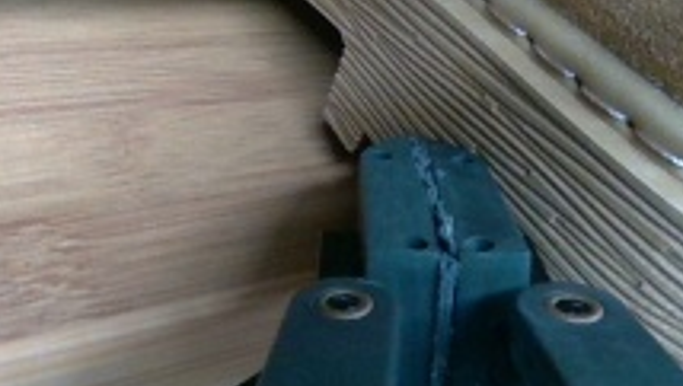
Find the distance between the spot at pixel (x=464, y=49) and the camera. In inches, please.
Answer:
Close to 3.9 inches.
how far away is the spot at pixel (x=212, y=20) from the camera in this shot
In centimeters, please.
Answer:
I'd say 15.0 centimeters.
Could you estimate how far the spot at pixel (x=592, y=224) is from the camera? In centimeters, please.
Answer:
That's 9.0 centimeters.
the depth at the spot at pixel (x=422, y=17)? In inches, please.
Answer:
The depth is 4.1 inches.
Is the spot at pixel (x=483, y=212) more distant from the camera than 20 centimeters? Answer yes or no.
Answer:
No
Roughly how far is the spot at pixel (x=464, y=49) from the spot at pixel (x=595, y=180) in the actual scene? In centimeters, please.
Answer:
Roughly 2.6 centimeters.
